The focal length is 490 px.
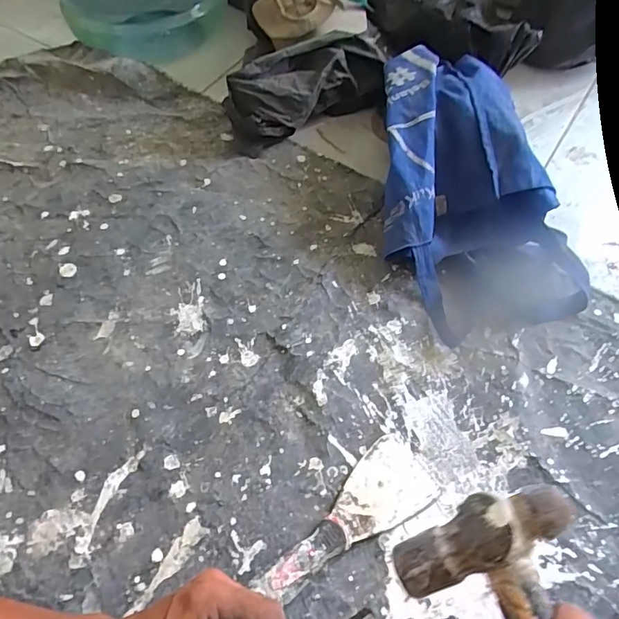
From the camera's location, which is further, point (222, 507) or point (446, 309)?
point (446, 309)

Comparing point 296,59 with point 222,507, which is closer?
point 222,507

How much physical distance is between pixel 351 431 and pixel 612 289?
34.3cm

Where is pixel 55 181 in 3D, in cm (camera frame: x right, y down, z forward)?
(-33.9, -17.0, 65.0)

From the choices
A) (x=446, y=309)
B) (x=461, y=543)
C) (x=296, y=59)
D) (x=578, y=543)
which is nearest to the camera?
(x=461, y=543)

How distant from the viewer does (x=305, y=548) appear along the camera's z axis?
1.332 ft

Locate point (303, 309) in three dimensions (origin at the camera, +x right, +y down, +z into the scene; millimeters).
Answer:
(-7, 0, 540)

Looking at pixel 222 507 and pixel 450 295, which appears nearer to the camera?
pixel 222 507

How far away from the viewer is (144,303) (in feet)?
1.814

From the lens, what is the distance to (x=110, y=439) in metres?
0.474

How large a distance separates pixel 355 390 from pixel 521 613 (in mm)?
279

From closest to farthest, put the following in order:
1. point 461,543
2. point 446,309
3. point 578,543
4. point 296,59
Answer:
point 461,543 < point 578,543 < point 446,309 < point 296,59

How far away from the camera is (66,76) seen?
712 millimetres

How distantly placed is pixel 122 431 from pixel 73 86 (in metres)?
0.543

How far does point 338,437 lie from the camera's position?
1.536ft

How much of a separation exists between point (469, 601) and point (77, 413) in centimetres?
39.4

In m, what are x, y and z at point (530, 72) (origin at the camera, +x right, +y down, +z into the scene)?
(0.346, -0.371, 0.762)

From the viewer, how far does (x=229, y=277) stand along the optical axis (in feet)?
1.865

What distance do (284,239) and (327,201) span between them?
0.083 meters

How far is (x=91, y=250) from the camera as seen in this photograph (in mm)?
596

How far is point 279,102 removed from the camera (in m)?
0.639

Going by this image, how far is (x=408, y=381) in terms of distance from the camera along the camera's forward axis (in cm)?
49.8

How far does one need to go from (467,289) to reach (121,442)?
39.8 centimetres
